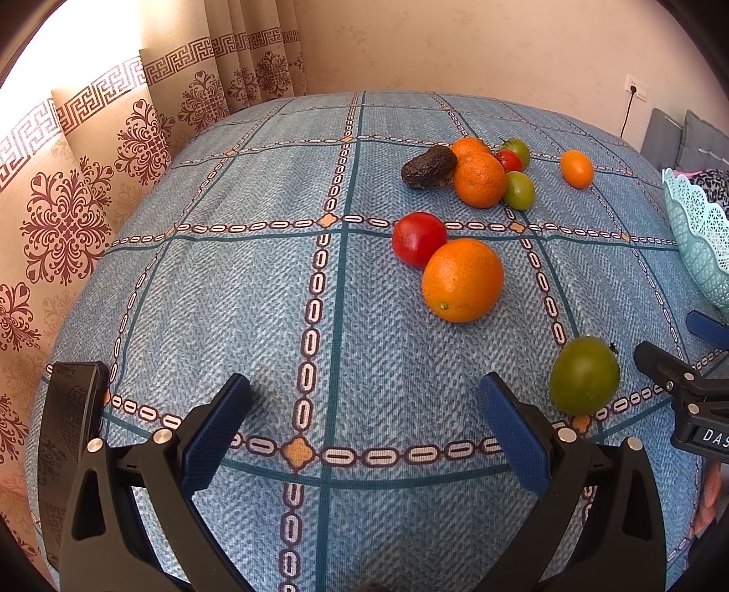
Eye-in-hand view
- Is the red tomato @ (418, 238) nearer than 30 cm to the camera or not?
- yep
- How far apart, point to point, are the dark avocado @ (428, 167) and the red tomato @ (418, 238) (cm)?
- 6.4 cm
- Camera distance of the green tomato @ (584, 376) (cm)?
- 8.1 cm
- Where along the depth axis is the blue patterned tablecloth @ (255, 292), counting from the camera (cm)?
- 14.1 cm
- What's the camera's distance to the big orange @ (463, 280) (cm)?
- 11.0 cm
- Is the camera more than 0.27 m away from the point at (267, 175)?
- nope
